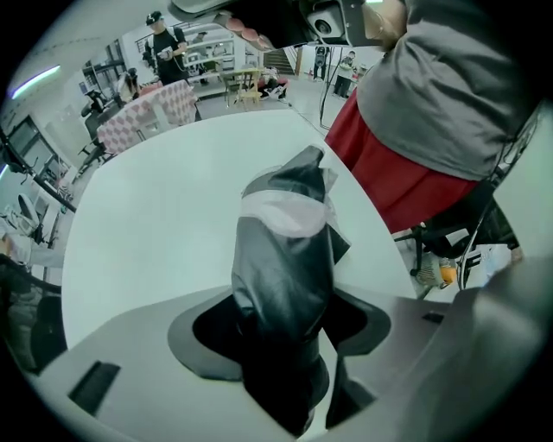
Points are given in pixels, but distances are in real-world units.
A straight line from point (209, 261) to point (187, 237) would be 3.7 centimeters long.
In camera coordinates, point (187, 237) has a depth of 12.0 centimeters.
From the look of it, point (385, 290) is 10.7 centimeters from the camera.
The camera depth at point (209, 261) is 11.2 centimeters.
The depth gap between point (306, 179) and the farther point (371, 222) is 5.5 centimeters.
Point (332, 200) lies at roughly 15.2 centimeters from the camera.
